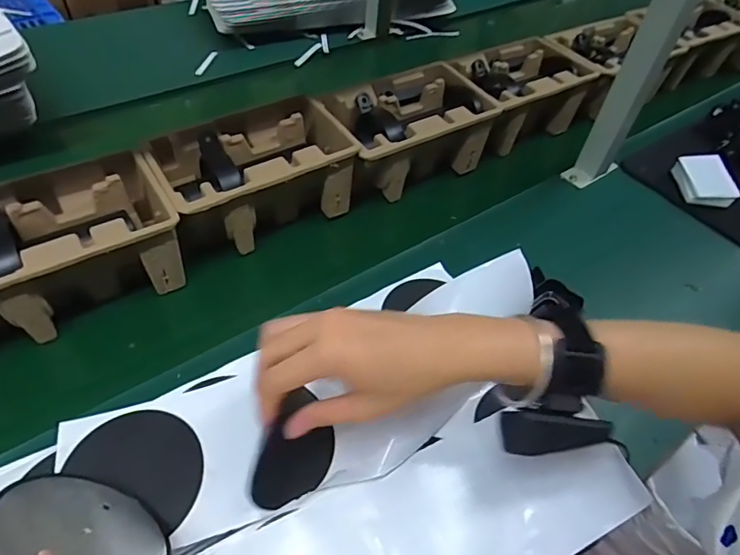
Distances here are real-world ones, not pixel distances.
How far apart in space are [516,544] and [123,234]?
1.432 ft

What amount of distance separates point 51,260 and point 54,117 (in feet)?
1.862

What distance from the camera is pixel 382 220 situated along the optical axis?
71.1 cm

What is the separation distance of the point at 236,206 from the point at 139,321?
17.4cm

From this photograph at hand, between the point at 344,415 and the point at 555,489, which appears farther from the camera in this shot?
the point at 555,489

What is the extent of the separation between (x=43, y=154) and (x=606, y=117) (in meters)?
0.942

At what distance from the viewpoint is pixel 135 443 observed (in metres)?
0.388

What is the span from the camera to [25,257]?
456mm

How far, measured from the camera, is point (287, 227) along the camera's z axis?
25.76 inches

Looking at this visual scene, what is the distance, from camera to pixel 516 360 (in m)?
0.306

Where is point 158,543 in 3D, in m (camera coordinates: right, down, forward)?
(-0.130, 0.164, 0.305)

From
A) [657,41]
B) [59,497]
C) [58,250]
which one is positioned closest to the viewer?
[59,497]

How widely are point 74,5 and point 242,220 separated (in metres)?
1.430

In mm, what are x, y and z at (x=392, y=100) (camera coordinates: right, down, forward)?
(31, -246, 688)

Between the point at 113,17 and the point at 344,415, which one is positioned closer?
the point at 344,415

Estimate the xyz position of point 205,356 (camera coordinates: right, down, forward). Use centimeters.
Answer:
(-16.7, 8.0, 50.6)

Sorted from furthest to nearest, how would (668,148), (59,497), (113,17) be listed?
(113,17) → (668,148) → (59,497)

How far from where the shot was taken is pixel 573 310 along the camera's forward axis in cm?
56.9

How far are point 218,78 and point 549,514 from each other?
866 millimetres

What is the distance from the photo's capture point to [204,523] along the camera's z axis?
0.328m

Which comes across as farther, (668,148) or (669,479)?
(668,148)

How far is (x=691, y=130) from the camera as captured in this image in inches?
35.03

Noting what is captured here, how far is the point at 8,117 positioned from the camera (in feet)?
2.315
